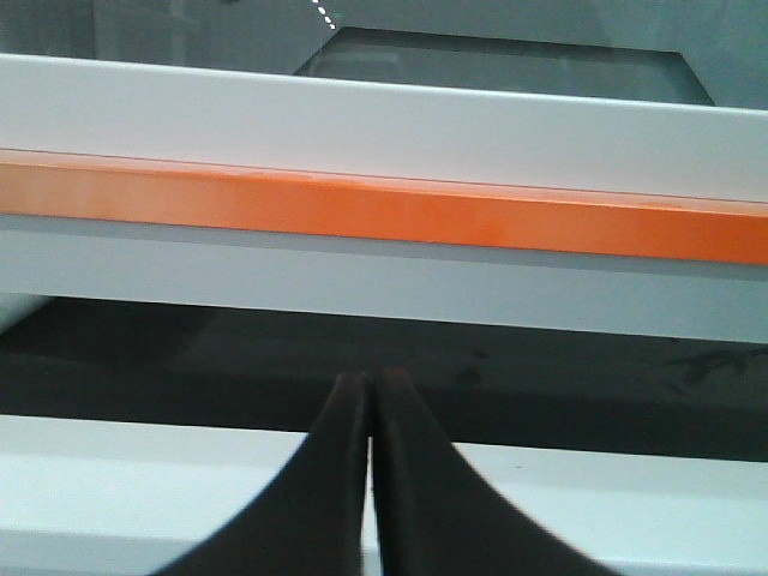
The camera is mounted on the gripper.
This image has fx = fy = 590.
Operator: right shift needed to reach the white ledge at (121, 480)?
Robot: nope
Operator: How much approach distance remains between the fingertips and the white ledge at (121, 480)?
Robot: 0.096 m
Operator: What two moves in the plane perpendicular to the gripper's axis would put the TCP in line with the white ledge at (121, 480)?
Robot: left 0.102 m, down 0.103 m
